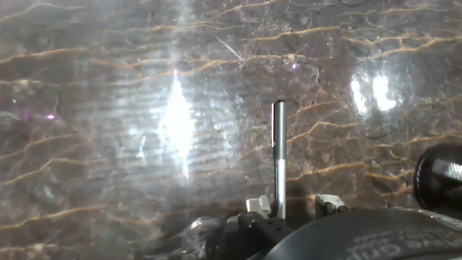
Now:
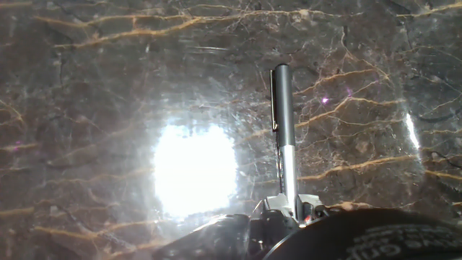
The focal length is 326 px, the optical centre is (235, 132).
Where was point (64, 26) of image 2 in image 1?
[115, 68]
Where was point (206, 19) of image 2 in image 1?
[220, 62]
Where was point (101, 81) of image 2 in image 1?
[146, 111]
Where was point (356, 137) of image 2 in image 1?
[323, 150]
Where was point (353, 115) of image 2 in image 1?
[321, 134]
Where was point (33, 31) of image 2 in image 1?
[91, 72]
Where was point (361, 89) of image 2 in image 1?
[328, 116]
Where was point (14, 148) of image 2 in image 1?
[88, 162]
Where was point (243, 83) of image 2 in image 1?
[247, 112]
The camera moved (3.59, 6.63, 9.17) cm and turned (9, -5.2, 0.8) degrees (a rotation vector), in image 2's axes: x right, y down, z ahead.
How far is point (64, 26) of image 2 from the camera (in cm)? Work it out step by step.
Match in image 1: (115, 68)
Lens distortion: small
Without the rotation = (115, 68) rotated by (-9, 5.2, -0.8) degrees = (149, 122)
Parallax in y = 122 - 26 = 96 px
Pixels from centre = 122 - 132 = -10 px
Depth = (focal length · move down - pixels from centre · move ahead) / parallax = (326 · 6.63 - (-10) · 9.17) / 96 = (2161.38 - (-91.7)) / 96 = 2253.08 / 96 = 23.5 cm
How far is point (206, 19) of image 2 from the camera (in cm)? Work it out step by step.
Match in image 1: (220, 62)
Lens distortion: small
Without the rotation = (220, 62) rotated by (-9, 5.2, -0.8) degrees = (249, 114)
Parallax in y = 114 - 19 = 95 px
Pixels from centre = 114 - 132 = -18 px
Depth = (focal length · move down - pixels from centre · move ahead) / parallax = (326 · 6.63 - (-18) · 9.17) / 95 = (2161.38 - (-165.06)) / 95 = 2326.44 / 95 = 24.5 cm
